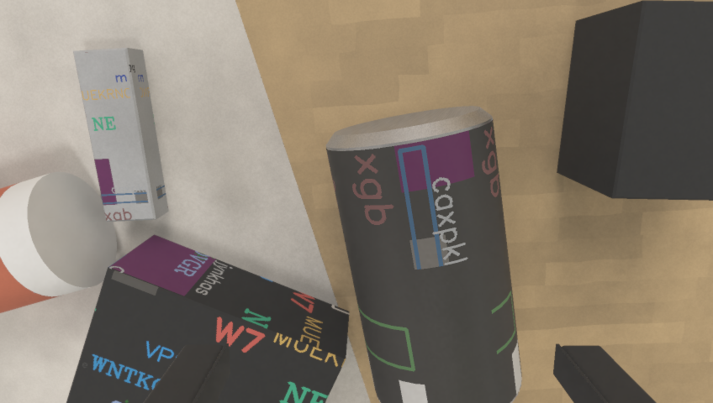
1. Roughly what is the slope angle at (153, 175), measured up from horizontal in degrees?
90°
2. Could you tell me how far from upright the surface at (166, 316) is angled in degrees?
90°
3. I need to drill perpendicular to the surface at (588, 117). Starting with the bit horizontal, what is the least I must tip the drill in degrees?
0°
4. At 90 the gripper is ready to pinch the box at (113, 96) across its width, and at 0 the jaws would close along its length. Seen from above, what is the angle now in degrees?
87°
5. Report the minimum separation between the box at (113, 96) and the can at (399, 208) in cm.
8.4 centimetres
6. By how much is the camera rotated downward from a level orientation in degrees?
76°
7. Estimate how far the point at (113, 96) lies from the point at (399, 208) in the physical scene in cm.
13.5 centimetres
